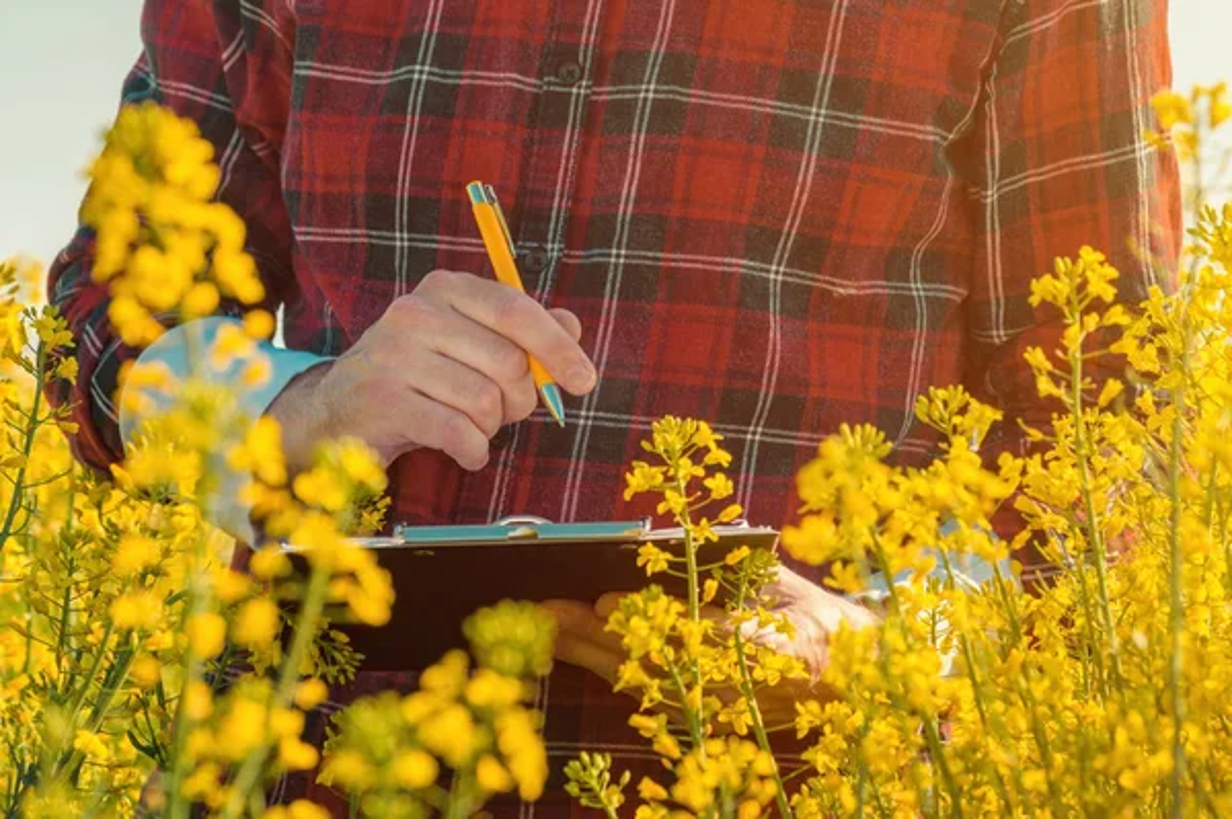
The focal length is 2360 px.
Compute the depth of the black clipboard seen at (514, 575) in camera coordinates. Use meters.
Around 1.162 meters.
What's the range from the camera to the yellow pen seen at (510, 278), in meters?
That's 1.288 meters.
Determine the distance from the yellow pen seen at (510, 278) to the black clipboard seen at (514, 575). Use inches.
I get 7.8 inches.
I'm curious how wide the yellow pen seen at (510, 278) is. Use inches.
Maybe 0.4 inches.
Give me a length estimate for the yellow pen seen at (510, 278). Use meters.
I make the yellow pen seen at (510, 278) about 0.138 meters.
